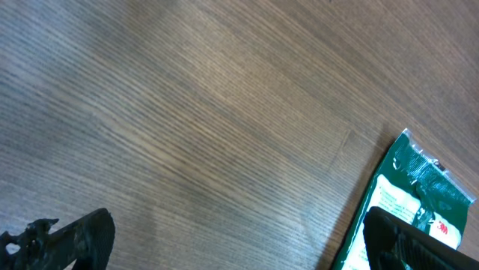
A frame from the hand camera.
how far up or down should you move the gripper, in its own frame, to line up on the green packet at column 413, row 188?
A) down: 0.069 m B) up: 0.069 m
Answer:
A) down: 0.069 m
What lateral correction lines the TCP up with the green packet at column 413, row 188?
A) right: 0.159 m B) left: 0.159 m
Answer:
A) right: 0.159 m
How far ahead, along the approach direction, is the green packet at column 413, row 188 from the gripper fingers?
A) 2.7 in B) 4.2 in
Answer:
B) 4.2 in
